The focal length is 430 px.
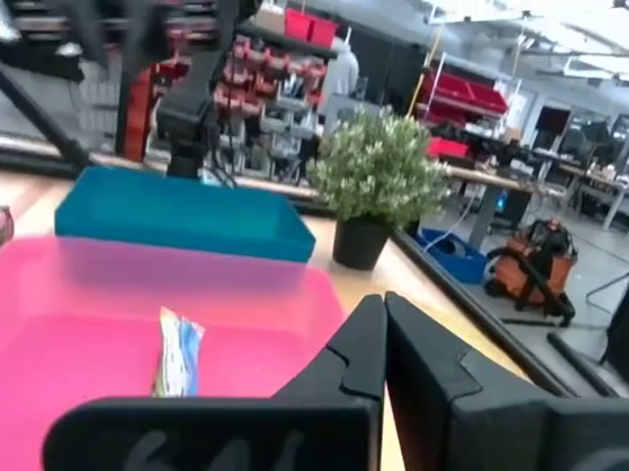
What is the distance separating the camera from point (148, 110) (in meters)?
2.394

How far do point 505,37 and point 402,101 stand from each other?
1.748 metres

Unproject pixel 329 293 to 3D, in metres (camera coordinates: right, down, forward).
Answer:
(0.014, 0.050, 0.365)

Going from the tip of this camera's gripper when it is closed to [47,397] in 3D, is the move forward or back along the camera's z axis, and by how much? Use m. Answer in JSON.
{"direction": "forward", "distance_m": 0.176}

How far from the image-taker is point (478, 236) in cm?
317.2

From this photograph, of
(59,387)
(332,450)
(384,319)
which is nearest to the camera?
(332,450)

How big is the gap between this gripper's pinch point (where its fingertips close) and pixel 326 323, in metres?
0.257

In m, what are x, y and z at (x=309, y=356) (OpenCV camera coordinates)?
(-0.003, 0.108, 0.380)

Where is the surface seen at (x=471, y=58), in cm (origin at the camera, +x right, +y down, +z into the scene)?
(183.7, -207.9, 485.1)

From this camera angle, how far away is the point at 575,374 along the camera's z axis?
2.057 metres

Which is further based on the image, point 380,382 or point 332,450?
point 380,382

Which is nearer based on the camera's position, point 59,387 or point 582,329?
point 59,387

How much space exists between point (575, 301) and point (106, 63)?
344.2cm

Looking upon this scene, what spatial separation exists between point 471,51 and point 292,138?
3.581m

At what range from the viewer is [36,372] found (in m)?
0.302

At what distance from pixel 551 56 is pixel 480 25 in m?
0.932

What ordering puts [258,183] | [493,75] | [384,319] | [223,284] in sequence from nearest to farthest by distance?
[384,319], [223,284], [258,183], [493,75]

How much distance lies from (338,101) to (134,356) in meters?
2.206

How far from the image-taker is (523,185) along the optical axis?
285.1cm

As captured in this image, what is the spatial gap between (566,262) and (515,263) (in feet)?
0.996

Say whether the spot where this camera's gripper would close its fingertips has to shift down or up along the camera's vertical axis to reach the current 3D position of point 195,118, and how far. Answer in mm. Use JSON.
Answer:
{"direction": "up", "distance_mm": 198}

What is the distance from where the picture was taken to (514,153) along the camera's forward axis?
11.196 feet

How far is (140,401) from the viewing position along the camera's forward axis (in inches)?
1.41

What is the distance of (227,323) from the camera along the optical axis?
1.312 feet

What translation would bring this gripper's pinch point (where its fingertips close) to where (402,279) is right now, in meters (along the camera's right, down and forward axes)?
(0.110, 0.044, 0.493)

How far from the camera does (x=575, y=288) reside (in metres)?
3.291

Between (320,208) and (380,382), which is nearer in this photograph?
(380,382)
